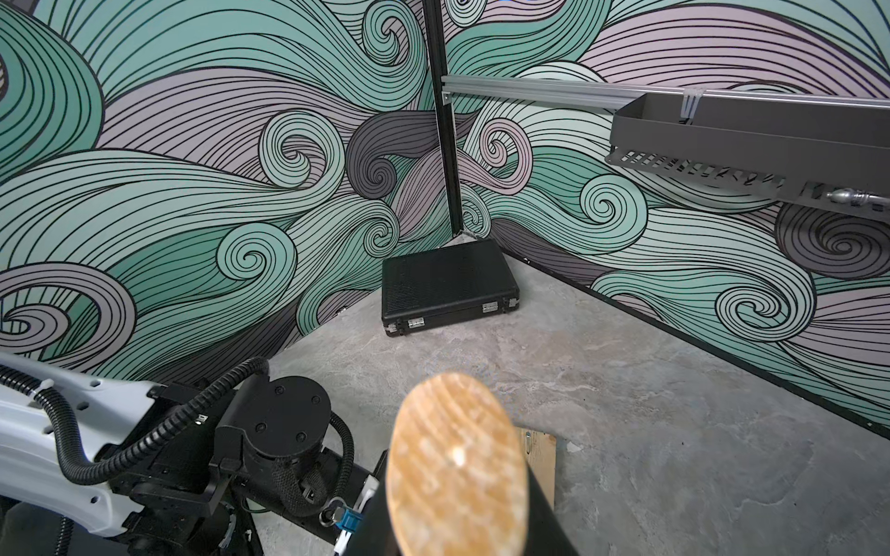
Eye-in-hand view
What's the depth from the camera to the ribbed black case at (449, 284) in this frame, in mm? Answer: 714 millimeters
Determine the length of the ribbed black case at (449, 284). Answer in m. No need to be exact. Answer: 0.30 meters
